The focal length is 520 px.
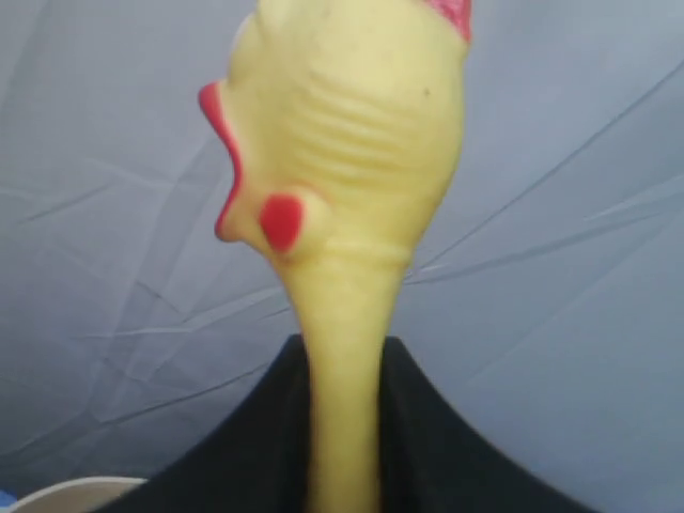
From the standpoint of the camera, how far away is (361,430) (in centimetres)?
10.1

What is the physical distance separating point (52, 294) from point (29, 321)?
0.033 meters

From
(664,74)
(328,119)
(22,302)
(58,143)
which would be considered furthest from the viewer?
(22,302)

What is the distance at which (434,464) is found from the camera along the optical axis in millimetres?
70

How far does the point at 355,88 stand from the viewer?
9.5 cm

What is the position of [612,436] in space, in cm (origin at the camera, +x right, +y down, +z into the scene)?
(29.7, 22.2, 57.9)

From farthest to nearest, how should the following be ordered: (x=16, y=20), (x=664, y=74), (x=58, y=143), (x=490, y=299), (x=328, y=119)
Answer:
(x=490, y=299) → (x=664, y=74) → (x=58, y=143) → (x=16, y=20) → (x=328, y=119)

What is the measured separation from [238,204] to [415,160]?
3.8 cm

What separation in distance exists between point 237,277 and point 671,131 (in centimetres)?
31.0

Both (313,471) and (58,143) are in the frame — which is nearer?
(313,471)

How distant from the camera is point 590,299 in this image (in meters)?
0.443

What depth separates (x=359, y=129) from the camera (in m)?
0.095

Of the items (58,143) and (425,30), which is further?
(58,143)

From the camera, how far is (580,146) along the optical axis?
349 millimetres

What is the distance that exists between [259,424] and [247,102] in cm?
6.1

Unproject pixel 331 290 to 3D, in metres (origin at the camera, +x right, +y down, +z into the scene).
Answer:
(-0.002, 0.011, 0.101)

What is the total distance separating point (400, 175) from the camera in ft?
0.323

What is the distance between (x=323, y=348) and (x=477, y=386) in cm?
43.2

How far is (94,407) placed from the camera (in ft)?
1.430

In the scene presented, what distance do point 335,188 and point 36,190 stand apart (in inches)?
11.20

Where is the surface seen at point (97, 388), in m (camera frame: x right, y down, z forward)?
(-0.194, 0.125, 0.424)

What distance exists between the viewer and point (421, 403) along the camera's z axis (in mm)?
87
